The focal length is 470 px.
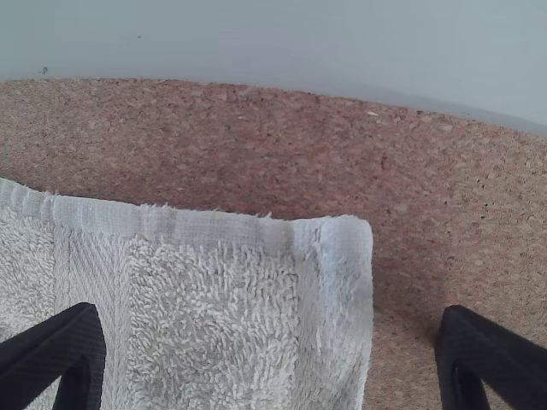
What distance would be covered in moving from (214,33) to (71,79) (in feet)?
0.150

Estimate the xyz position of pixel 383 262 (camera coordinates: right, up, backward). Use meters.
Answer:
(0.024, -0.011, -0.107)

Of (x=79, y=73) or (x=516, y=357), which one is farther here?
(x=79, y=73)

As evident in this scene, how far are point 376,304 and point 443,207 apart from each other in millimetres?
28

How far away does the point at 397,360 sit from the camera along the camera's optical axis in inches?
4.21

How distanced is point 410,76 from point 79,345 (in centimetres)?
9.7

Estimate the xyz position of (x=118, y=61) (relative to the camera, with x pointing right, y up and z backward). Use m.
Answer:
(-0.047, 0.045, -0.123)

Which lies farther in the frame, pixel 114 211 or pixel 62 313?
pixel 114 211

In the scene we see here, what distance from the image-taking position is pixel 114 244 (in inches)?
4.73

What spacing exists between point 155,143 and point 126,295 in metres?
0.042

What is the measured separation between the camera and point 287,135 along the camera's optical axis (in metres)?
0.110

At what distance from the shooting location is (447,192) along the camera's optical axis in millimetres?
103

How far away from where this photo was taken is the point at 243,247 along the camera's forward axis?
0.369 feet

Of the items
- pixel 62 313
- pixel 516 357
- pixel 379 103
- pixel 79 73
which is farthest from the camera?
pixel 79 73

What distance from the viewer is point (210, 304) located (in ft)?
0.377

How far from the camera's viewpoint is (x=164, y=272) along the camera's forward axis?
0.118 metres

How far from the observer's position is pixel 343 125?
4.22 inches

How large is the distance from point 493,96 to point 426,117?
20 mm

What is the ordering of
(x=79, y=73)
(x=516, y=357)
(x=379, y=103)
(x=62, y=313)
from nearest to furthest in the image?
(x=516, y=357), (x=62, y=313), (x=379, y=103), (x=79, y=73)

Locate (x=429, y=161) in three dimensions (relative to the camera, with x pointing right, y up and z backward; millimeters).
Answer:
(34, 13, -104)

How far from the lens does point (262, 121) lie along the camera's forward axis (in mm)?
111

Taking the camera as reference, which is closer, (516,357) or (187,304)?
(516,357)

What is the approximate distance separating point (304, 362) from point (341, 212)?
1.49 inches
